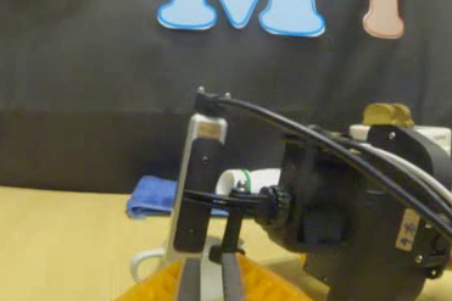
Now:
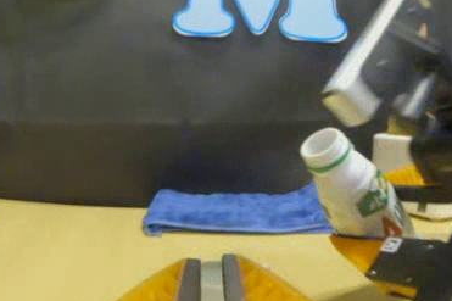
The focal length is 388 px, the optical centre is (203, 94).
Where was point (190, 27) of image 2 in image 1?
[174, 20]
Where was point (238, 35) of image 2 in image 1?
[219, 29]
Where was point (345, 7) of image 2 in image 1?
[323, 4]
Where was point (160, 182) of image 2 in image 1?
[143, 168]
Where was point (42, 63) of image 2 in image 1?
[31, 54]
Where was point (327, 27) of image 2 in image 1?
[305, 22]
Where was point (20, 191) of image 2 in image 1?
[8, 177]
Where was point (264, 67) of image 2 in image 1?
[245, 59]
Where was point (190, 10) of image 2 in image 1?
[174, 4]
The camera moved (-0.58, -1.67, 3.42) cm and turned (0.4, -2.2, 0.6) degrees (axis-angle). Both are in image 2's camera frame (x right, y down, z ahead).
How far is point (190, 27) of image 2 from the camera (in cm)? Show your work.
Same point in image 1: (174, 20)
Lens distortion: too large to triangulate
Estimated depth ≈ 76.5 cm
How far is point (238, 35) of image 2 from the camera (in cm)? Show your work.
Same point in image 1: (219, 29)
Lens distortion: too large to triangulate
Estimated depth ≈ 77.7 cm
